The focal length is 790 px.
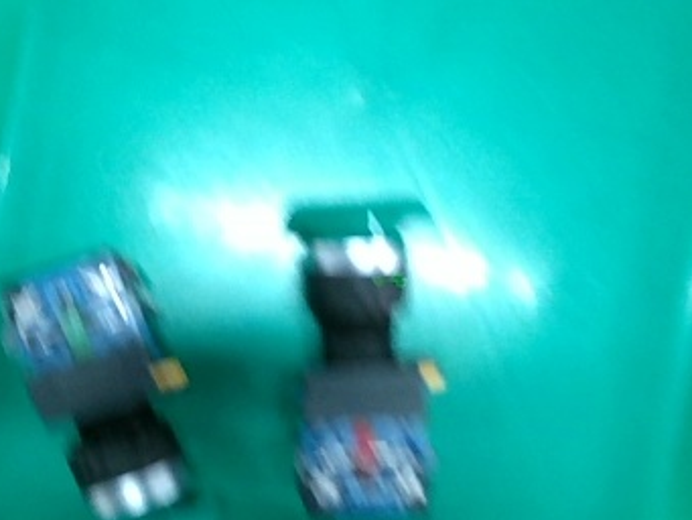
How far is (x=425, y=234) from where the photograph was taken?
0.781ft

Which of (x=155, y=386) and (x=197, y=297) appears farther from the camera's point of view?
(x=197, y=297)

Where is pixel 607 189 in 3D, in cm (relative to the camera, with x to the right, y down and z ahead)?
(7.7, -2.0, 24.3)

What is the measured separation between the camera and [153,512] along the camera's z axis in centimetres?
20.7

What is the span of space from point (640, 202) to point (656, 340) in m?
0.041

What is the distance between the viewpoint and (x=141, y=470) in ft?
0.663

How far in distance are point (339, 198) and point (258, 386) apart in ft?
0.201

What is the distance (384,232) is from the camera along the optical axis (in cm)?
21.0

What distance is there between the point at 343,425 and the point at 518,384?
6.1 cm

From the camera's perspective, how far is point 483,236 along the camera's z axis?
9.43 inches

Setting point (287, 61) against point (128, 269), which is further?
point (287, 61)

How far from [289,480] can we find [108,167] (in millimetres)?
108

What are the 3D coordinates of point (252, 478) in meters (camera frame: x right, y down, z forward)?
(-0.028, 0.065, 0.231)

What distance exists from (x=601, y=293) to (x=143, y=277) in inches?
5.38

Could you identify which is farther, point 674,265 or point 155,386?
point 674,265

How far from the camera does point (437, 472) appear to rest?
235 mm

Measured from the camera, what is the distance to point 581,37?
245 mm

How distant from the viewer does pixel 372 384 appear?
0.208 metres

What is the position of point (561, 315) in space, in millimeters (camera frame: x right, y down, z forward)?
(63, 17, 240)

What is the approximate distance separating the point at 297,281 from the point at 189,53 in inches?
2.95

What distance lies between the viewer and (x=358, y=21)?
0.783 ft
